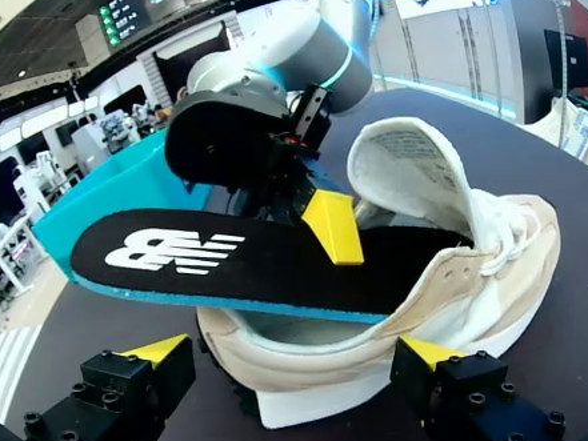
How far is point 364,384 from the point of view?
138 mm

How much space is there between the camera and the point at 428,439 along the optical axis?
0.118 meters

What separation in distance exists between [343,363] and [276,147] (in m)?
0.138

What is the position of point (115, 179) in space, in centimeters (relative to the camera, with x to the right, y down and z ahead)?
(-24.0, -5.8, 32.3)

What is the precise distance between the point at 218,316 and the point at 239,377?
3.9 cm

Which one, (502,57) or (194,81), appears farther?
(502,57)

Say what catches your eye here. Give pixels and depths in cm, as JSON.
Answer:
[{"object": "tongue", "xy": [406, 168], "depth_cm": 14.3}]

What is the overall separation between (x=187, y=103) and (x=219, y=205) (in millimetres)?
312

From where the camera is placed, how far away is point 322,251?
0.456 ft

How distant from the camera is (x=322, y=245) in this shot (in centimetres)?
14.3

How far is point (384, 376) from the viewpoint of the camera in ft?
0.457

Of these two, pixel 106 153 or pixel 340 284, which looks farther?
pixel 106 153

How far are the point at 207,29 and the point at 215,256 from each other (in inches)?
298.36

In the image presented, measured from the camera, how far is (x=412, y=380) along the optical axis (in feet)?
0.272

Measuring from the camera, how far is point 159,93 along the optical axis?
20.487 ft

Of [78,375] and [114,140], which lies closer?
[78,375]

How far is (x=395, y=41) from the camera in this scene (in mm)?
4232

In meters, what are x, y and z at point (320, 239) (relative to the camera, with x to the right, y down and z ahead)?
(0.014, 0.010, 0.145)
